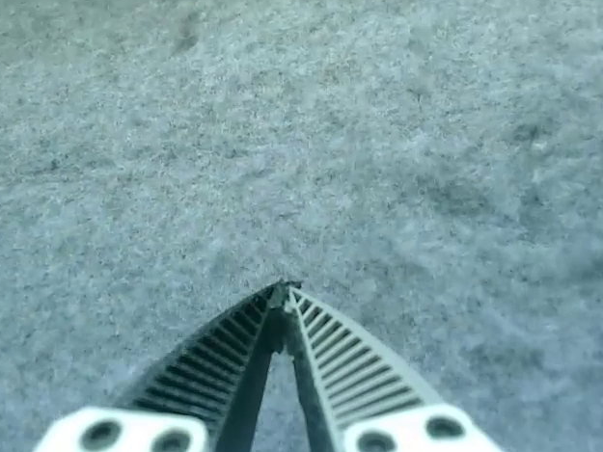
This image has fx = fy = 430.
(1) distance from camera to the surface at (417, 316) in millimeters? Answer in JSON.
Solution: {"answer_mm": 157}
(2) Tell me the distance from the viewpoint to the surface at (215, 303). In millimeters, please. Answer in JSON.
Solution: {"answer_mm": 173}
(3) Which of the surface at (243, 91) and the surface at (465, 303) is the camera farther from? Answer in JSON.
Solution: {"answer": "surface at (243, 91)"}
